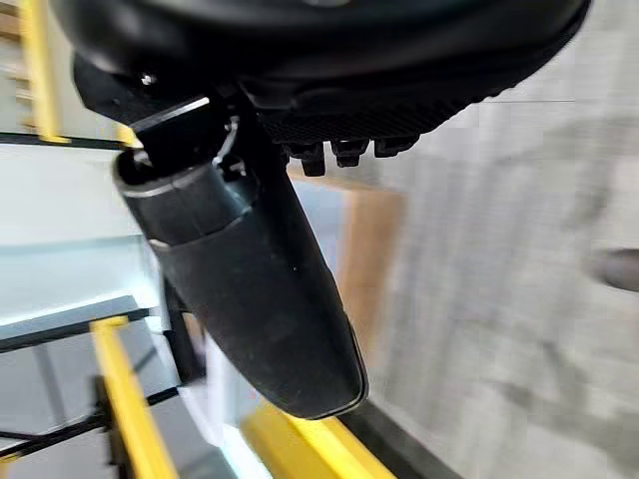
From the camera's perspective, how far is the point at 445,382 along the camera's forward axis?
76.0cm

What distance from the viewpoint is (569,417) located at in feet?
1.879

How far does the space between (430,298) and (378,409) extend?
0.421 metres

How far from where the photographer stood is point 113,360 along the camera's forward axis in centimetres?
101.7

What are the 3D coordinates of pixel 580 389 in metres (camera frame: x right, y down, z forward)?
(0.484, 0.261, 0.557)

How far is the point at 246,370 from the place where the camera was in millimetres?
84

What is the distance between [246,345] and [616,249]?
66.8 cm

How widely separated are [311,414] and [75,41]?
10.3 centimetres

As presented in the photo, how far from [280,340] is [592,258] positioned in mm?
664

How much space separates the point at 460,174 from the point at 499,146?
0.298 ft

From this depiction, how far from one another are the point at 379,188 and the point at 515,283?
414 mm

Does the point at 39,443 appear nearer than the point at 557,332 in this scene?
No

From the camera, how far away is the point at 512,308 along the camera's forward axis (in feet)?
2.071

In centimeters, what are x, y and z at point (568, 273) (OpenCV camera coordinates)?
(45.8, 4.6, 55.7)

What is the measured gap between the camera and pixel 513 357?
0.638 m

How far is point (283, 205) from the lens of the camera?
7.1 cm

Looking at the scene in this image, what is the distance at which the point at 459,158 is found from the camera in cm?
68.3

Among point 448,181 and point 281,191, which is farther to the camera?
point 448,181

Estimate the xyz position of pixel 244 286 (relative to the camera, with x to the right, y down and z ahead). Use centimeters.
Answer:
(-1.8, 0.9, 7.1)

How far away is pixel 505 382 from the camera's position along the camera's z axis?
655mm

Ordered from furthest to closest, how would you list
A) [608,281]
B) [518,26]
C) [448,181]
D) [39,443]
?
[39,443]
[448,181]
[608,281]
[518,26]

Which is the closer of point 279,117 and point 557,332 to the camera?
point 279,117

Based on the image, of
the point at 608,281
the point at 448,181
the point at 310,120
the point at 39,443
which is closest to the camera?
the point at 310,120
